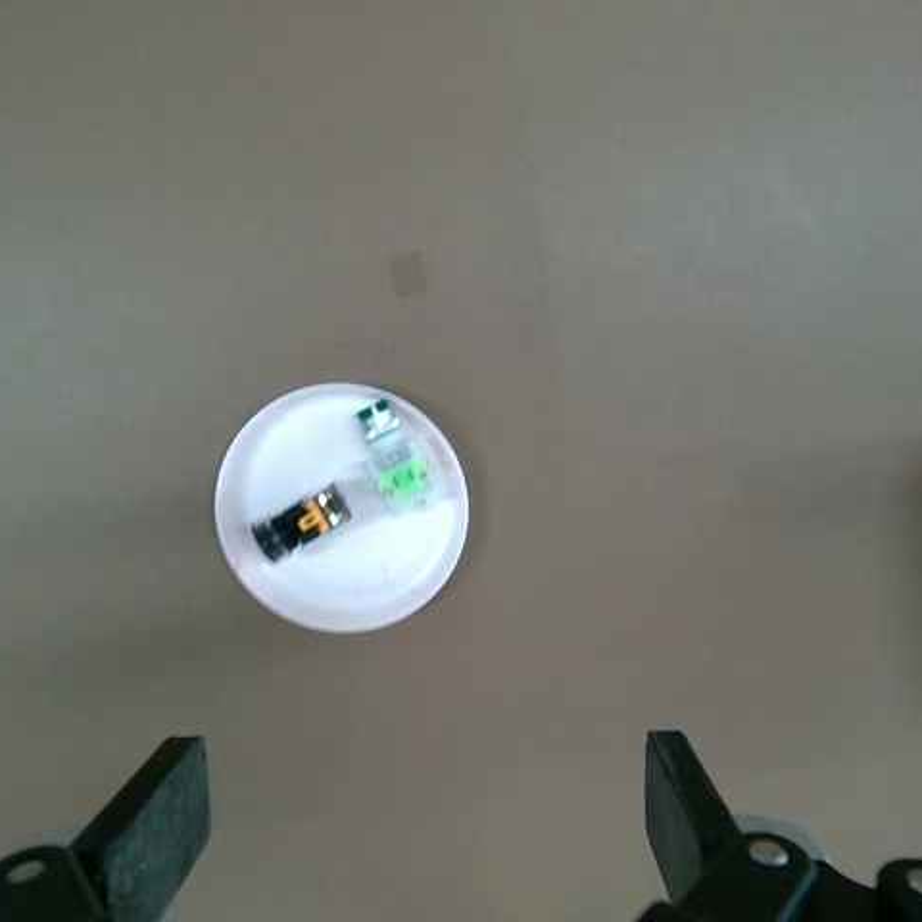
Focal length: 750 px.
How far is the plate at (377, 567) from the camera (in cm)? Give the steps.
Physical size ≈ 18.6 cm
Edge pixels: (216, 508), (467, 508)
Apparent size = 467 − 216 = 251 px
Depth = focal length × physical size / apparent size = 750 × 18.6 / 251 = 55.6 cm
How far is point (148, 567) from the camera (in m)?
0.57
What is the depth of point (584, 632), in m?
0.58
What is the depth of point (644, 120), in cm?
52.1
